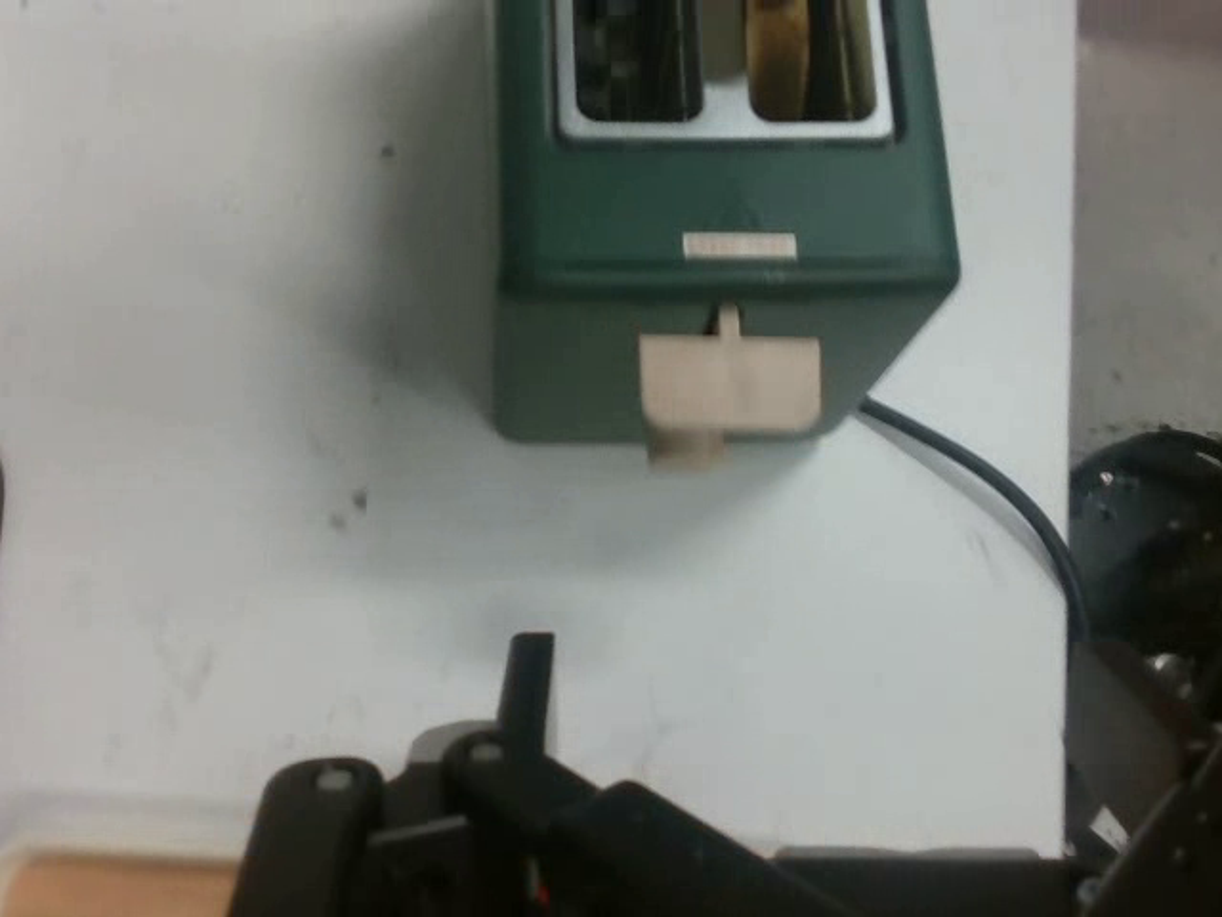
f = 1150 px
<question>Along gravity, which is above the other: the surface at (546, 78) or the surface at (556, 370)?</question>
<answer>The surface at (546, 78)</answer>
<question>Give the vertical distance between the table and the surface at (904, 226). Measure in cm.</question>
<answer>Approximately 16.2 cm</answer>
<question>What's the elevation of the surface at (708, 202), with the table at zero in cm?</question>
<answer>Approximately 16.2 cm</answer>
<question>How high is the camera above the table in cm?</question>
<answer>Approximately 44.6 cm</answer>
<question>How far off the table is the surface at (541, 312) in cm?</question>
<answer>Approximately 14.4 cm</answer>
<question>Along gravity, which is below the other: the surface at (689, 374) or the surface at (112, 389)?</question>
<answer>The surface at (112, 389)</answer>
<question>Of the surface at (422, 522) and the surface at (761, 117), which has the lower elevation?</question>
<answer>The surface at (422, 522)</answer>
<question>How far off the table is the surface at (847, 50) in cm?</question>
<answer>Approximately 15.2 cm</answer>
